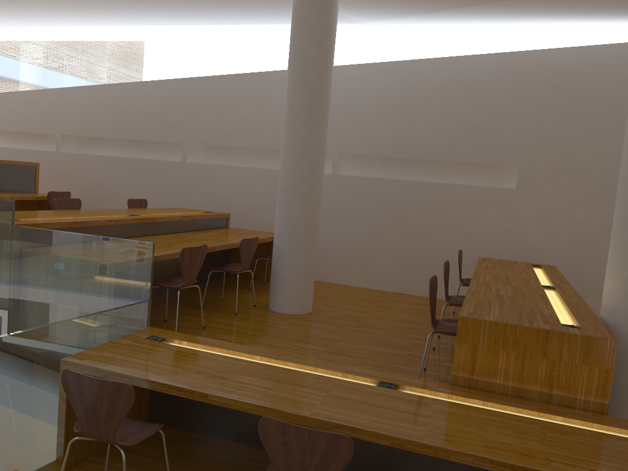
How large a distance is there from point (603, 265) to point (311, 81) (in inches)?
148

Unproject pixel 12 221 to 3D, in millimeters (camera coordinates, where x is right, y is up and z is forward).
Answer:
(-2071, 95, 3736)

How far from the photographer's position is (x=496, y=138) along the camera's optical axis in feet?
20.4

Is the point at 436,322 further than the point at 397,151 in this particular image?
No

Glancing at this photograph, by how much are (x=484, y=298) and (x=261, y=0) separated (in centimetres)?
455

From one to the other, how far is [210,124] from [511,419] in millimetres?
5875

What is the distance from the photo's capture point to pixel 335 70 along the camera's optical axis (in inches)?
267

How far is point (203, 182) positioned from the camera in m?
7.47

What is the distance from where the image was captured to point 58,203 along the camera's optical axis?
220 inches

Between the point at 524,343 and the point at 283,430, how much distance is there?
4.63ft

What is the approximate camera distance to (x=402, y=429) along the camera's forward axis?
7.59ft

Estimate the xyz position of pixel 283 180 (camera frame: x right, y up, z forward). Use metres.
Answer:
(-0.28, 0.51, 5.08)

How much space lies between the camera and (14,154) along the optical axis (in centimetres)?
851

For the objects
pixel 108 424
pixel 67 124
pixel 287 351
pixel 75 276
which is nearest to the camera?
pixel 108 424

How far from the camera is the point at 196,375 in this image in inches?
107

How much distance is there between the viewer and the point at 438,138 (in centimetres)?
642

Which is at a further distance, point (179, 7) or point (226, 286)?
point (179, 7)

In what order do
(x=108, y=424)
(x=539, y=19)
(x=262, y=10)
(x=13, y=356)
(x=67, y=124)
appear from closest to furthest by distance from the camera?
(x=108, y=424)
(x=13, y=356)
(x=539, y=19)
(x=262, y=10)
(x=67, y=124)

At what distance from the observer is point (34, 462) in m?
2.80

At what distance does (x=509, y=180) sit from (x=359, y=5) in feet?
8.69

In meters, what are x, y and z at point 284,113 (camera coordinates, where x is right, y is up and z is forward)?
(-0.27, 1.14, 5.09)

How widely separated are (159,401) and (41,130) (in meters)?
6.37

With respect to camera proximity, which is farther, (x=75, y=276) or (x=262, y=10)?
(x=262, y=10)
